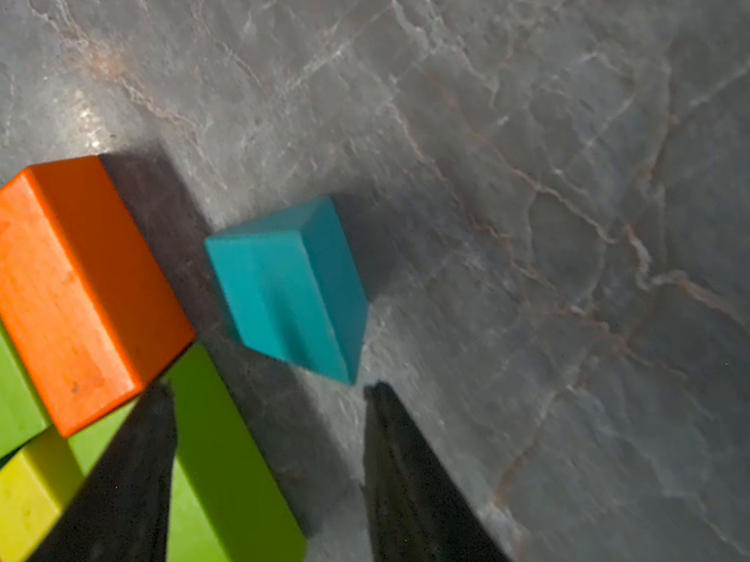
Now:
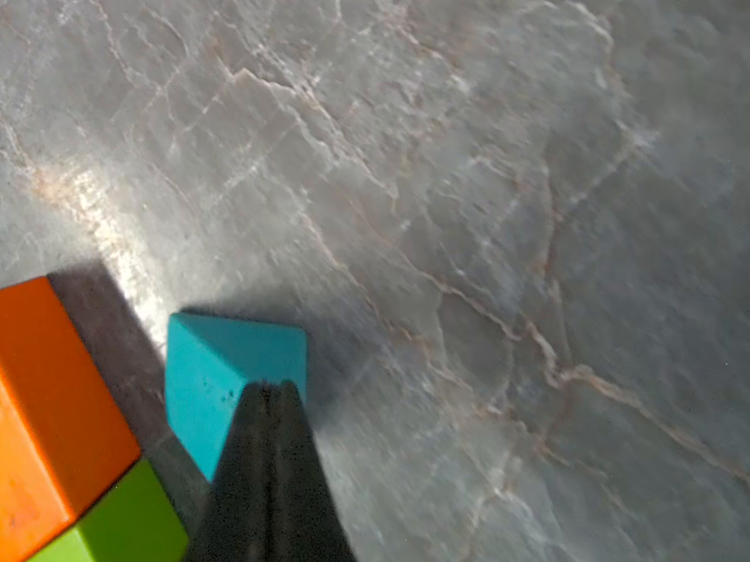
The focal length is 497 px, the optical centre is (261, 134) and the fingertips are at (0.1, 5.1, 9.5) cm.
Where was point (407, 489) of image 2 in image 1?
[475, 381]
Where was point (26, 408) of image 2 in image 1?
[89, 279]
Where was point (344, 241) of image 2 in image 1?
[433, 134]
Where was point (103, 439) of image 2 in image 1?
[161, 318]
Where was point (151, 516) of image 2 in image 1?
[207, 393]
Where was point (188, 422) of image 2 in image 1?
[246, 309]
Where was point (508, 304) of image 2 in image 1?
[607, 207]
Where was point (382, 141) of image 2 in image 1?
[486, 30]
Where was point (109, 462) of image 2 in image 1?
[168, 340]
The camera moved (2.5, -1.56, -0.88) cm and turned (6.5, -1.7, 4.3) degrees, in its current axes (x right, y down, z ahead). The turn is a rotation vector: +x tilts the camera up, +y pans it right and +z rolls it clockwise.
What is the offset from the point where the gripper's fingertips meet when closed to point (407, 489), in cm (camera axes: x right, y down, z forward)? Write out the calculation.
Match in image 1: (475, 381)
Lens distortion: small
With the camera's turn undone = (475, 381) rotated by (-6.5, 1.7, -4.3) degrees = (529, 441)
Disparity in x = 529 - 407 = 122 px
Pixels from centre = 529 - 261 = 268 px
Depth = (focal length * move right - pixels from centre * move ahead) / disparity = (497 * 2.5 - 268 * (-0.88)) / 122 = (1242.5 - (-235.84)) / 122 = 1478.34 / 122 = 12.1 cm
Right of the camera ≈ 3.6 cm
Down from the camera ≈ 8.1 cm
From the fingertips = (right, down, depth) - fingertips = (3.6, 8.1, 12.1) - (0.1, 5.1, 9.5) = (3.5, 3.0, 2.6) cm
Would closing now pinch that exact spot? no
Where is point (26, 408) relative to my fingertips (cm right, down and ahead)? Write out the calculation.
Match in image 1: (89, 279)
Lens distortion: small
With the camera's turn undone = (89, 279) rotated by (-6.5, 1.7, -4.3) degrees = (112, 353)
Disparity in x = 112 - 26 = 86 px
Pixels from centre = 112 - 261 = -149 px
Depth = (focal length * move right - pixels from centre * move ahead) / disparity = (497 * 2.5 - (-149) * (-0.88)) / 86 = (1242.5 - 131.12) / 86 = 1111.38 / 86 = 12.9 cm
Right of the camera ≈ -6.1 cm
Down from the camera ≈ 6.7 cm
From the fingertips = (right, down, depth) - fingertips = (-6.1, 6.7, 12.9) - (0.1, 5.1, 9.5) = (-6.2, 1.6, 3.4) cm
Would closing now pinch that exact spot? no
